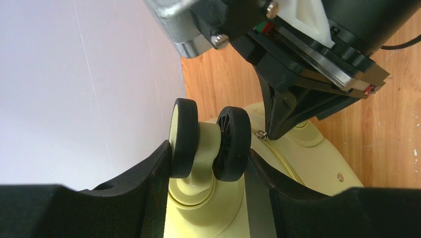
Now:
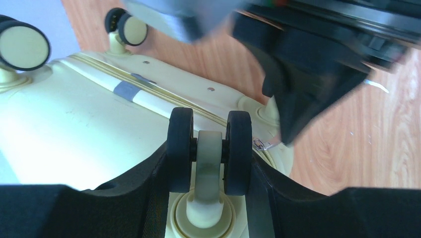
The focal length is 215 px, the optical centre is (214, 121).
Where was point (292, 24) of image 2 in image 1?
moved
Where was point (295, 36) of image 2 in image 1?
moved
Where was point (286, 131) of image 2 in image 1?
moved
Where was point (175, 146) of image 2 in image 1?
moved
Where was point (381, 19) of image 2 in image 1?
moved
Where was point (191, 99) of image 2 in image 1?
hidden
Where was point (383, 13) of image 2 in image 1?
moved
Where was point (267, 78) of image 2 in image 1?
moved
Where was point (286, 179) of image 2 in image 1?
on the gripper
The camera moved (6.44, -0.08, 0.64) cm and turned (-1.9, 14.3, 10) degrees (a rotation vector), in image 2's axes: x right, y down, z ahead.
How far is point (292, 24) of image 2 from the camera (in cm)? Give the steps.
Same point in image 1: it moved, so can't triangulate
Estimated depth ~ 7.9 cm
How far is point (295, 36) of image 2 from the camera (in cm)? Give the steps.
Same point in image 1: it moved, so can't triangulate
Estimated depth ~ 8.0 cm
